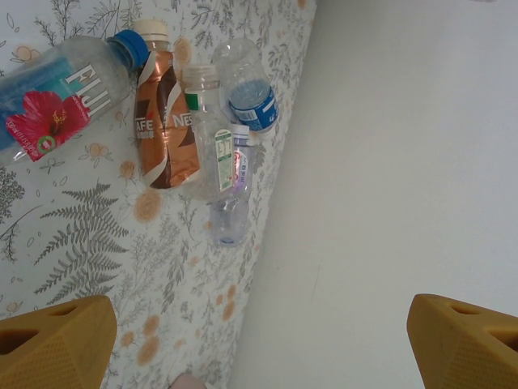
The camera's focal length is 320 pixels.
(1) Work out how far left or right the brown bottle near (167, 151) is from the claw. Use centimetres. Positive means right.
Solution: -9.4
(2) How far does the arm still need to advance before the fingertips are even with the brown bottle near (167, 151)? Use centimetres.
Solution: 24.0
